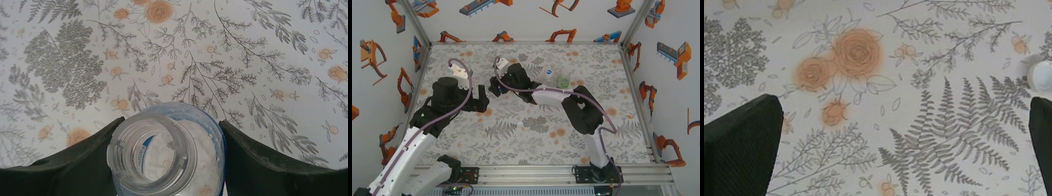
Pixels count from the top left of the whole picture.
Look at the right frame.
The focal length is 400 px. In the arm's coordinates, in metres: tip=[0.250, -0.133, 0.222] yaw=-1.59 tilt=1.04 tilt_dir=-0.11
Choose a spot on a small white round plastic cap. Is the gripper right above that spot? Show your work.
Small white round plastic cap: at (1047, 75)
Spot straight below the gripper: (868, 113)
Gap right in the picture ≈ 0.164 m
Gap up in the picture ≈ 0.037 m
Picture right, in the arm's axes = (cos(yaw), sin(yaw)) = (cos(-1.59), sin(-1.59)) = (-0.019, -1.000)
Picture up, in the arm's axes = (-sin(yaw), cos(yaw)) = (1.000, -0.019)
Move = gap right * picture right + gap up * picture up = 0.164 * (-0.019, -1.000) + 0.037 * (1.000, -0.019) = (0.034, -0.165) m
Target = tip + move = (0.250, -0.133) + (0.034, -0.165) = (0.284, -0.298) m
Length of the move = sqrt(0.034^2 + (-0.165)^2) = 0.168 m
Lined up (within 0.02 m)? 0.168 >= 0.02, so no
